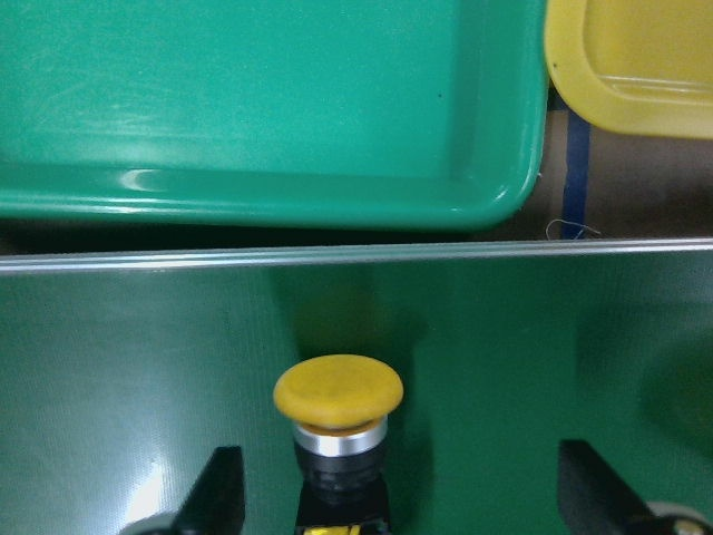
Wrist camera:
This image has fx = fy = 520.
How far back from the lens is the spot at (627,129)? 19.6 cm
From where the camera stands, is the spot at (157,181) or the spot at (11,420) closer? The spot at (11,420)
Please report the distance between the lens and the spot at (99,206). 20.4 cm
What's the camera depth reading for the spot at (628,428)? 17.7 cm
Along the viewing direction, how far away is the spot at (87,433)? 17.2 cm
